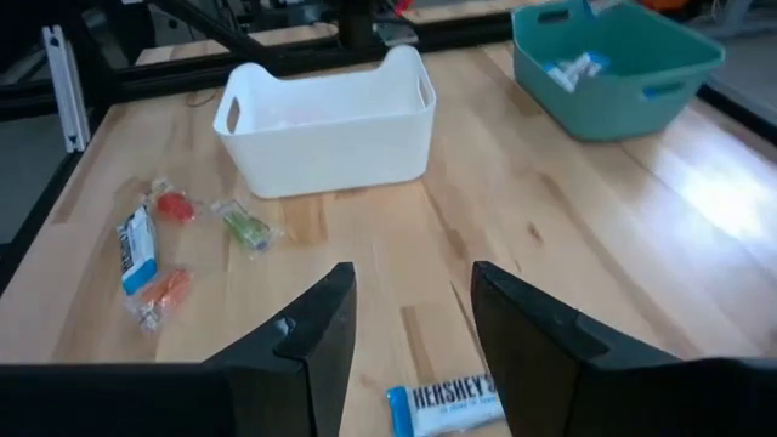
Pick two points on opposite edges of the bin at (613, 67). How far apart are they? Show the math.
True size ≈ 19.9 cm
Opposite edges: (514, 70), (713, 70)
Apparent size = 713 - 514 = 199 px
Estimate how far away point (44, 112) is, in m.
0.538
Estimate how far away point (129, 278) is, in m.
0.317
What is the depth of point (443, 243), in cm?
33.2
